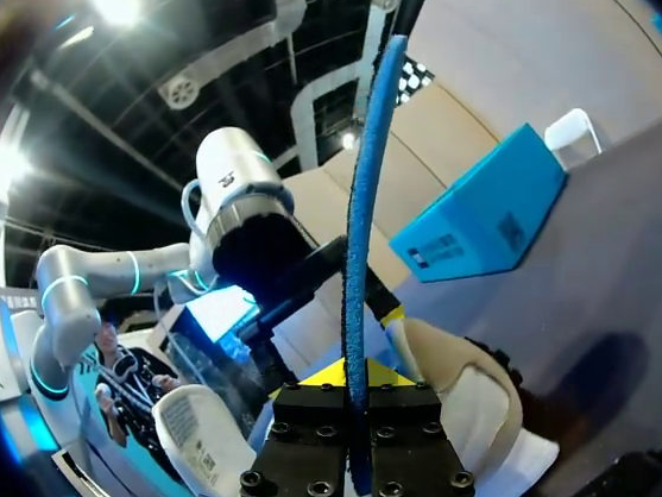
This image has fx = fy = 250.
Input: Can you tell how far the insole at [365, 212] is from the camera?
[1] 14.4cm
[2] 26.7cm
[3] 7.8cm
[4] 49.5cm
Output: 3
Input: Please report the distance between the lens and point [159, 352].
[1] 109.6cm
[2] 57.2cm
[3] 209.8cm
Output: 3
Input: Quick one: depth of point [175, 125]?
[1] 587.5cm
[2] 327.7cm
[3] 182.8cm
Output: 2
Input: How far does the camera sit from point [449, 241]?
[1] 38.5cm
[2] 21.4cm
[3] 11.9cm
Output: 1
